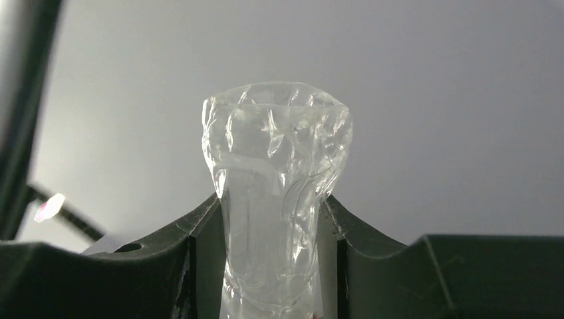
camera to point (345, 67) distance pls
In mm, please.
I'd say 569 mm.
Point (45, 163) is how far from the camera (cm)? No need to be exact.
Approximately 86 cm.
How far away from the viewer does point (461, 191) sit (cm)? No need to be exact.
Point (461, 191) sits about 57 cm away.
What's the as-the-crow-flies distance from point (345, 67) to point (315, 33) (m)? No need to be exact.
~0.09 m
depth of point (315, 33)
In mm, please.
560 mm or so.
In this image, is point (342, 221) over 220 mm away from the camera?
no
